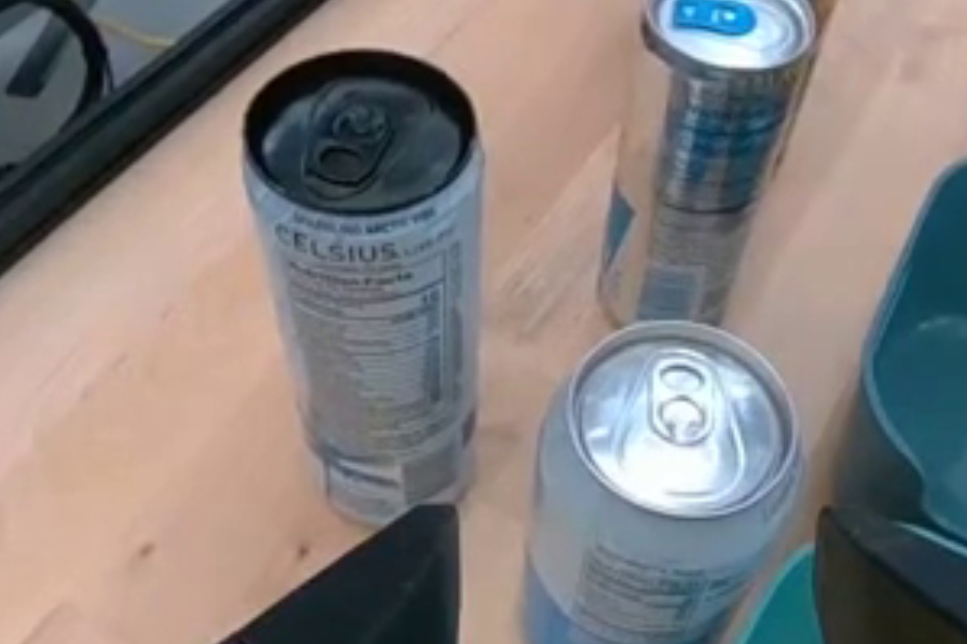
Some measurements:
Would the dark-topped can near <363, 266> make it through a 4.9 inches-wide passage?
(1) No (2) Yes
(2)
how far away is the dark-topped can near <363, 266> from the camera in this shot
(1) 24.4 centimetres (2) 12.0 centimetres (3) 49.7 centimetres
(1)
